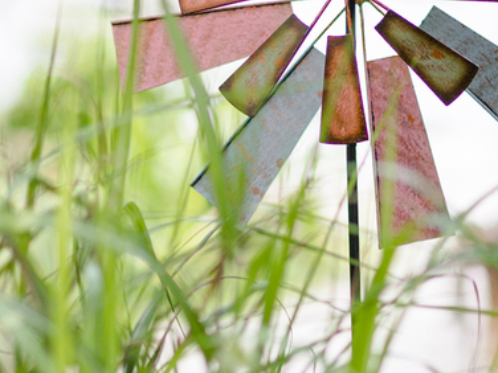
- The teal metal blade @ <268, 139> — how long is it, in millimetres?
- 165 mm
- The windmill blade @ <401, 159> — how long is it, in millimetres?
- 164 mm
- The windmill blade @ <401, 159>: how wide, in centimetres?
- 5.2 cm
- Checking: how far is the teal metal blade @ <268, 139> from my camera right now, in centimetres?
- 126.4 cm
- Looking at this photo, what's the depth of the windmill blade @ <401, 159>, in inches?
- 50.4 in
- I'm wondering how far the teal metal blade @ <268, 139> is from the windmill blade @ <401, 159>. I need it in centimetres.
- 12.4 cm
